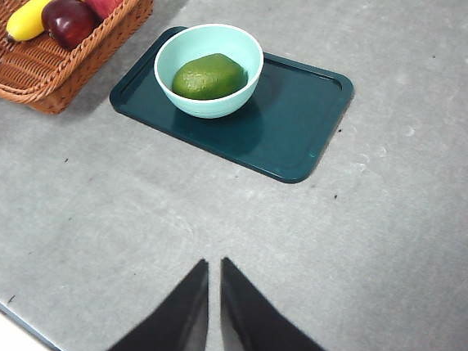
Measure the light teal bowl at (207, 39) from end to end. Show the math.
Actual size ≈ 11.4 cm
Edge pixels: (158, 52), (255, 85)
Apparent size = √((255 - 158)² + (85 - 52)²) = 102 px
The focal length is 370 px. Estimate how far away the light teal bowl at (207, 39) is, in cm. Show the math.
Depth = focal length · actual size / apparent size = 370 · 11.4 / 102 = 41.4 cm
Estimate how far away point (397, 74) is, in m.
0.45
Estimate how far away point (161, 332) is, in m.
0.08
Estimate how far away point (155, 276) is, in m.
0.35
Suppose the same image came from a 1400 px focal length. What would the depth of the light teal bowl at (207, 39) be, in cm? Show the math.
Depth = focal length · actual size / apparent size = 1400 · 11.4 / 102 = 156.5 cm
